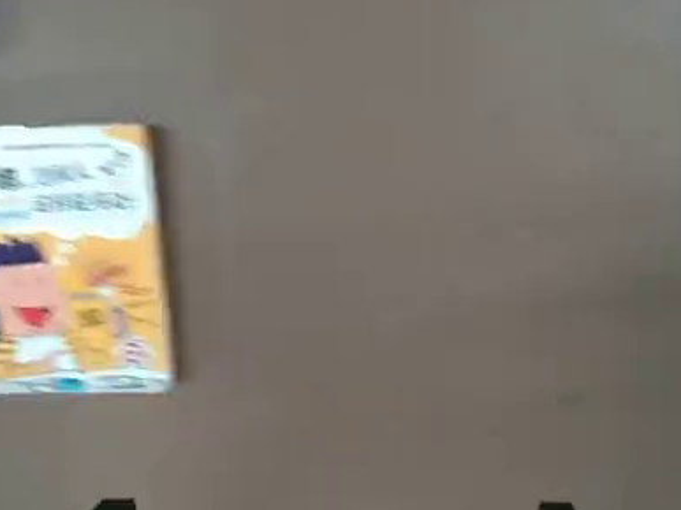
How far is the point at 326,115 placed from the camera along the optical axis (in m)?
0.601

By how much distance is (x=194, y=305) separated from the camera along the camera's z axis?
0.632m

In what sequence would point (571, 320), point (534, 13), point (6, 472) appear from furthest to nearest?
point (6, 472), point (571, 320), point (534, 13)

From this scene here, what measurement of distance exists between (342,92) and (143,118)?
0.174m

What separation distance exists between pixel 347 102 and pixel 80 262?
270 mm

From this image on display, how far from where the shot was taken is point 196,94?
1.974ft

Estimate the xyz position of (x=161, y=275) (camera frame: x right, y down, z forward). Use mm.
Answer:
(-157, 18, 610)

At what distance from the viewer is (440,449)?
64.9 cm

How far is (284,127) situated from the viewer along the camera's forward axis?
1.982 ft

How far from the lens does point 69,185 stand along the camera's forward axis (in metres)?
0.591

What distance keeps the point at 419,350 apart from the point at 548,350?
0.397ft

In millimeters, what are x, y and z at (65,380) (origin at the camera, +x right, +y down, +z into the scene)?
(-247, 114, 623)

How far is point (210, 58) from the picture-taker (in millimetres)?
597

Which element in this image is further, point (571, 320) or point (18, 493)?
point (18, 493)

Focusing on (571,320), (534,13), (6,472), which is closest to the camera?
(534,13)

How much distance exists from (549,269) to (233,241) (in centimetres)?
28.9

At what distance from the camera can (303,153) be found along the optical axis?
1.992 feet

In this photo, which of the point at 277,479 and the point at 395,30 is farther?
the point at 277,479

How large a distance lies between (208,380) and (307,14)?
1.114 ft

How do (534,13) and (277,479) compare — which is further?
(277,479)

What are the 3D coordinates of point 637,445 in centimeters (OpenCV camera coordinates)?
(29.0, 18.7, 64.2)

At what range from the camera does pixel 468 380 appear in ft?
2.088

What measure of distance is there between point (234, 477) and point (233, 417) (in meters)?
0.062
